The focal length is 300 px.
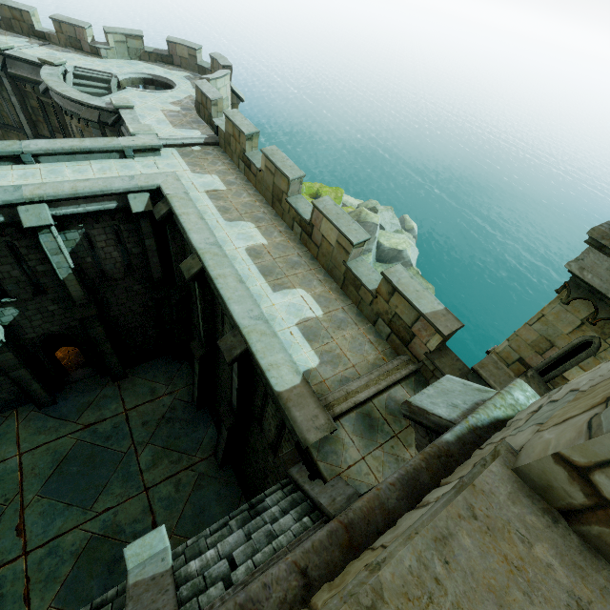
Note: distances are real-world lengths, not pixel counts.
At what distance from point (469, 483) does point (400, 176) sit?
82.5 m

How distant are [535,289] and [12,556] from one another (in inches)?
2623

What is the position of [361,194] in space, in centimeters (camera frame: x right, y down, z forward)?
(1173, -2277, 6309)

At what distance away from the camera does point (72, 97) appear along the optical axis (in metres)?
14.9

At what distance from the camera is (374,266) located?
27.5 m

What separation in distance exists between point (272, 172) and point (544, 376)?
34.8ft

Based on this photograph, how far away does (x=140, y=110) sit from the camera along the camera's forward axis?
15641 millimetres

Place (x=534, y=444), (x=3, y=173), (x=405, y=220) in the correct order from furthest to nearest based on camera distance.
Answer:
(x=405, y=220), (x=3, y=173), (x=534, y=444)

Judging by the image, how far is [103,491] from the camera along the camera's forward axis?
13.3 m

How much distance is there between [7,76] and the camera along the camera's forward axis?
17844 mm

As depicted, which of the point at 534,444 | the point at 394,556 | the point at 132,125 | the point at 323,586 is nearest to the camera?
the point at 394,556

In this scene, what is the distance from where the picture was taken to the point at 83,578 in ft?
37.8

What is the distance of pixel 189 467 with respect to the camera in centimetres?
1450

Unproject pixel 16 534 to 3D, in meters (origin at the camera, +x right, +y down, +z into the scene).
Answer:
(-11.30, 8.98, 11.95)

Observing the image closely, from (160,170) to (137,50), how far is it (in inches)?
575

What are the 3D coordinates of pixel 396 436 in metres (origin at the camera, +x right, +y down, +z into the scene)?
(2.07, 2.97, 6.92)

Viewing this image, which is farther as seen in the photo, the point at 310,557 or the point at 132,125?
the point at 132,125

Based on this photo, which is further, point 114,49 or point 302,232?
point 114,49

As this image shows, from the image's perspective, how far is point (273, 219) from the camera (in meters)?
12.0

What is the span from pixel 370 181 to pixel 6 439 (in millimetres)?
72058

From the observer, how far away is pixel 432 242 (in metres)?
52.4

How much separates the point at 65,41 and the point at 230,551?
1140 inches

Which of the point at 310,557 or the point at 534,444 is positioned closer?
the point at 534,444
